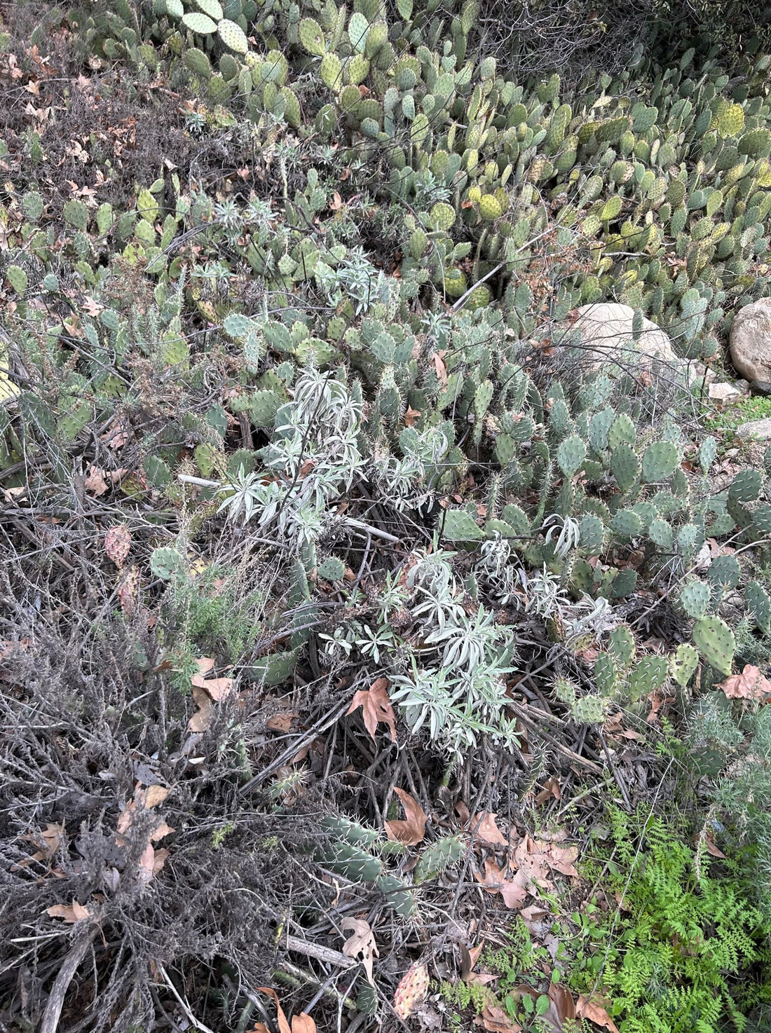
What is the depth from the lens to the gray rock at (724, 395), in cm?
489.1
